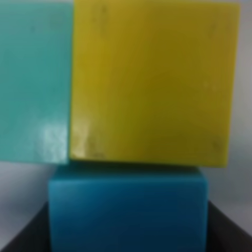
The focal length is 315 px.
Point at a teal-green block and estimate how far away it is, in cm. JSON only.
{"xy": [6, 79], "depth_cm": 7.5}
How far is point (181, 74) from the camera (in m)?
0.072
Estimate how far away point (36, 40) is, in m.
0.073
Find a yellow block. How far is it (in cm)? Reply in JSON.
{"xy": [152, 79], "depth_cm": 7.2}
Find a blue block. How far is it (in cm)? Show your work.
Position in the image: (126, 210)
Edge pixels: (49, 206), (207, 206)
Size in the image = 207 − 49 = 158 px
Actual size ≈ 4.0 cm
Depth = focal length × actual size / size in the image = 315 × 4.0 / 158 = 8.0 cm
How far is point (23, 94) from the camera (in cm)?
7.5
